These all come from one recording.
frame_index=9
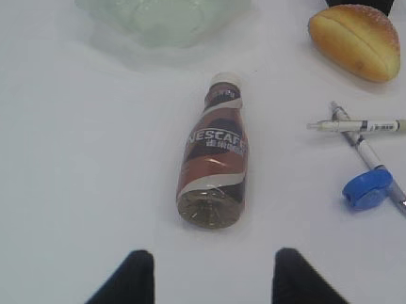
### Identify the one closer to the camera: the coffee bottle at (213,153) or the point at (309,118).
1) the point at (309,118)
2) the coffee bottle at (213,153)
2) the coffee bottle at (213,153)

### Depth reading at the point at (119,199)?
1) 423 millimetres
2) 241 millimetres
1) 423 millimetres

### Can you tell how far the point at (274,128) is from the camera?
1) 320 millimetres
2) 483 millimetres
2) 483 millimetres

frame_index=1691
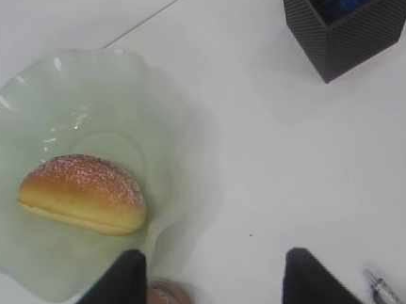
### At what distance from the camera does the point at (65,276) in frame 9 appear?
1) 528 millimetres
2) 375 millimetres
2) 375 millimetres

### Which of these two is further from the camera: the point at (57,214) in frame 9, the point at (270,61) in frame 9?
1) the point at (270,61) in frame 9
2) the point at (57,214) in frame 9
1) the point at (270,61) in frame 9

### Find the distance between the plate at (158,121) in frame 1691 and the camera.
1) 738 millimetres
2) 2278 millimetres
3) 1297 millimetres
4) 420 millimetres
4) 420 millimetres

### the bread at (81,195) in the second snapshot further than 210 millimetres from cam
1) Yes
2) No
1) Yes

